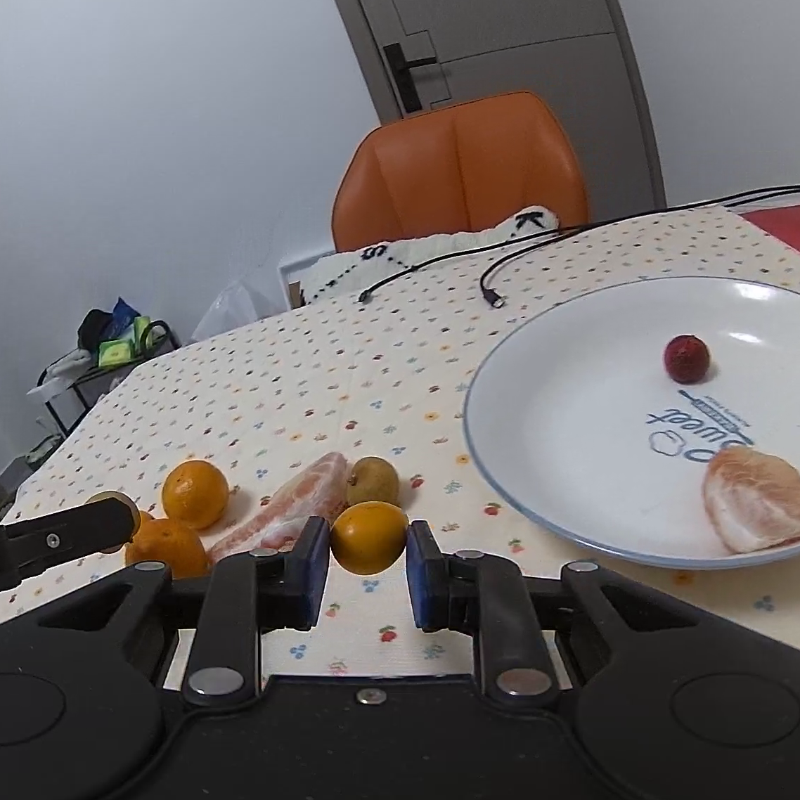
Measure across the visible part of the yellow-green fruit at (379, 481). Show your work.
Actual size ≈ 2.4 cm
Edge pixels: (347, 481), (398, 481)
Apparent size = 398 − 347 = 51 px
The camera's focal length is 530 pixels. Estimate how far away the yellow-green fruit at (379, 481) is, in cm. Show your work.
Depth = focal length × actual size / apparent size = 530 × 2.4 / 51 = 24.9 cm
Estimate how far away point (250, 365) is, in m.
0.47
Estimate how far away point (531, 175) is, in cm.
76.8
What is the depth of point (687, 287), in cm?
25.6
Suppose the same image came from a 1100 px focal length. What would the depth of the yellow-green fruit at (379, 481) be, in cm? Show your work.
Depth = focal length × actual size / apparent size = 1100 × 2.4 / 51 = 51.8 cm
